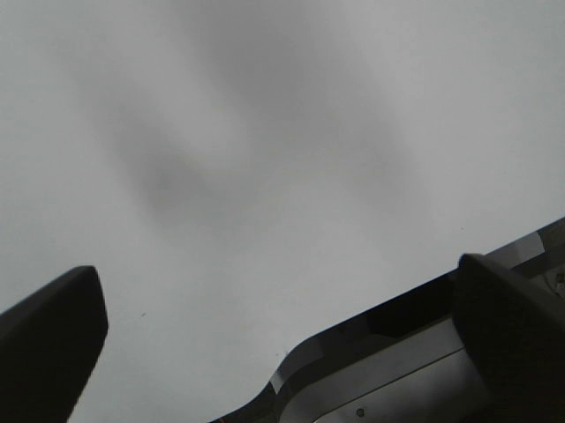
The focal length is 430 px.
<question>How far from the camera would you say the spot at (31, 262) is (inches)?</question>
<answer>I'd estimate 10.0 inches.</answer>
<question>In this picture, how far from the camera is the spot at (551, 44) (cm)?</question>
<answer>I'd estimate 27.1 centimetres.</answer>
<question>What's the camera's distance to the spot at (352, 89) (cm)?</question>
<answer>The spot at (352, 89) sits about 26.1 centimetres away.</answer>
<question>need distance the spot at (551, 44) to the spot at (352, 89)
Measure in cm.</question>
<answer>My estimate is 12.8 centimetres.</answer>
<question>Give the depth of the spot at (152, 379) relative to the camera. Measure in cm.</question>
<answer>27.2 centimetres or so.</answer>
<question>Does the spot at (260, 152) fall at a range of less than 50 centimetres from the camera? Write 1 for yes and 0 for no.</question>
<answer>1</answer>
